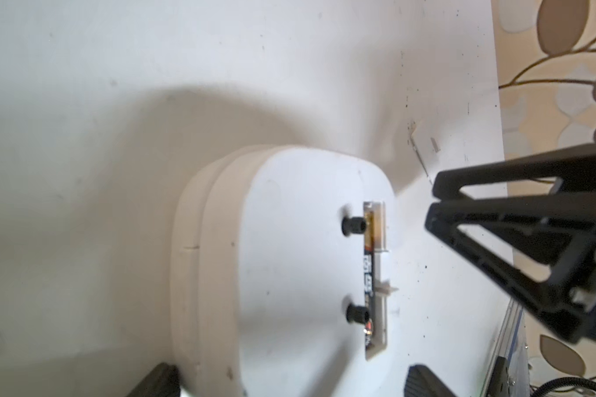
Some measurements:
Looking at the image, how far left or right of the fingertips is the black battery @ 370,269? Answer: Something like 3.5 centimetres to the right.
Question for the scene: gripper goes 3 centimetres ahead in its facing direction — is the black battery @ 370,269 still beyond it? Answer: Yes
